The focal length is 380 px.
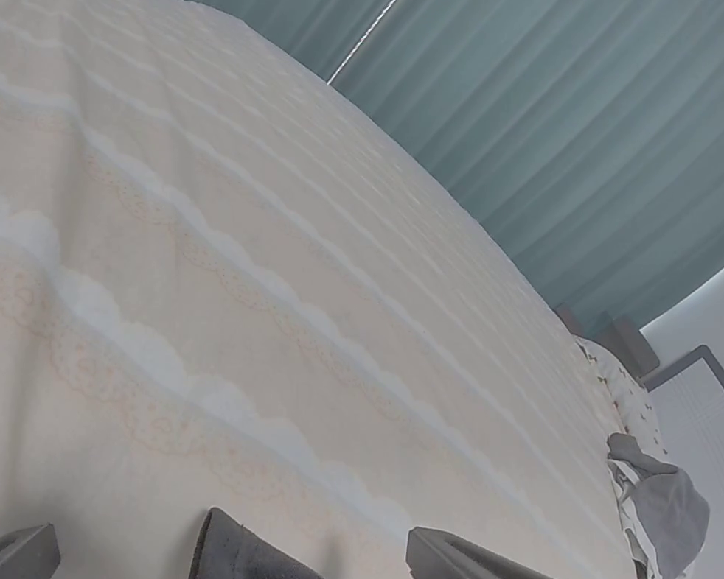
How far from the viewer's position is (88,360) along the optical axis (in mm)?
88

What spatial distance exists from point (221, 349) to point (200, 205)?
8.8cm

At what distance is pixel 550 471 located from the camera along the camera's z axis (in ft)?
1.110

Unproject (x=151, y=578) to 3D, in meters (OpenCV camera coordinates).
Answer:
(-0.046, 0.069, 0.065)

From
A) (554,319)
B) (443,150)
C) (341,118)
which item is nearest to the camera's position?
(341,118)

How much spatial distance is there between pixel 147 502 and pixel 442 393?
0.203m

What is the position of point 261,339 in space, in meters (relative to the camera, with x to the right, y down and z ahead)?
(-0.040, 0.020, 0.152)

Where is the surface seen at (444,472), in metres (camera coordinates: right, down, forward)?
(0.048, 0.094, 0.196)

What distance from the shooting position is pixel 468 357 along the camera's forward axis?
331 millimetres

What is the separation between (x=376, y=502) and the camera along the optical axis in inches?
5.62

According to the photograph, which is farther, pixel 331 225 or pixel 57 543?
pixel 331 225

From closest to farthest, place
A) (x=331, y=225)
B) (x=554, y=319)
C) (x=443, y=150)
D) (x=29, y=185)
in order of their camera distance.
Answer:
(x=29, y=185)
(x=331, y=225)
(x=554, y=319)
(x=443, y=150)

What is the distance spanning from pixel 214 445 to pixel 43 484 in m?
0.053

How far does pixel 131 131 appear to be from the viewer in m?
0.182

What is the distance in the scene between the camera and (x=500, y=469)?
25.3cm

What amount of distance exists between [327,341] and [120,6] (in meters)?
0.515

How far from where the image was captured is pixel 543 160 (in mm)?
1346

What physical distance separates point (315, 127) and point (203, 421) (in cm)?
45.9

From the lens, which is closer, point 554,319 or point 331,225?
point 331,225

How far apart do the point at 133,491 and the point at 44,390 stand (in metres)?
0.036

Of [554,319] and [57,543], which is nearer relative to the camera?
[57,543]

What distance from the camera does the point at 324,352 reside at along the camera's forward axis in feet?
0.589

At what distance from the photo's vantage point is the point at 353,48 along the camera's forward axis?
1247mm
